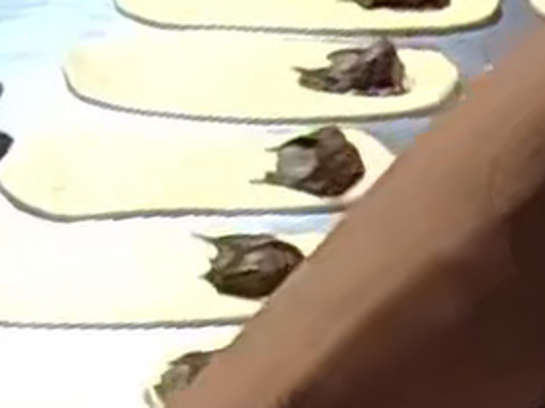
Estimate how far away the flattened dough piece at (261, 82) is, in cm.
82.6
